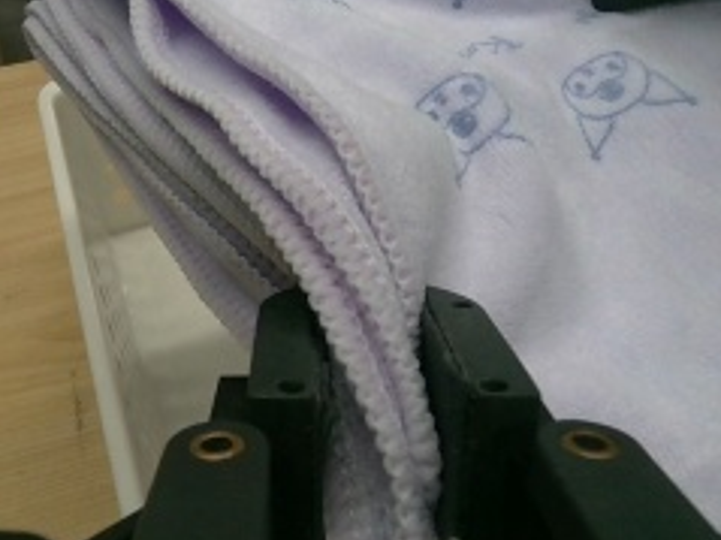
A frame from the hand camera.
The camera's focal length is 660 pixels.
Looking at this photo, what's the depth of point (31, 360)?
I'd estimate 11in.
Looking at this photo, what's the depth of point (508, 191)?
I'd estimate 5in.
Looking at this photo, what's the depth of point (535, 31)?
I'd estimate 7in.
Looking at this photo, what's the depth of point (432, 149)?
I'd estimate 5in.
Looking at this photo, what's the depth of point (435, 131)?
I'd estimate 5in.
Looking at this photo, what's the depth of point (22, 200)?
I'd estimate 13in.
